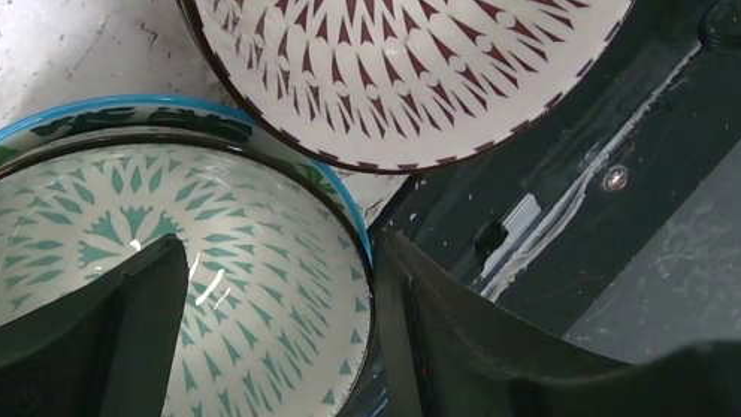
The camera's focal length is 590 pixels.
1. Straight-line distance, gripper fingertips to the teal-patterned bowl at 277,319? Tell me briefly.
The Euclidean distance from the gripper fingertips to the teal-patterned bowl at 277,319 is 3.2 centimeters.
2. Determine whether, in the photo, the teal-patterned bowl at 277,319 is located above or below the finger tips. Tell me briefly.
In the photo, the teal-patterned bowl at 277,319 is below the finger tips.
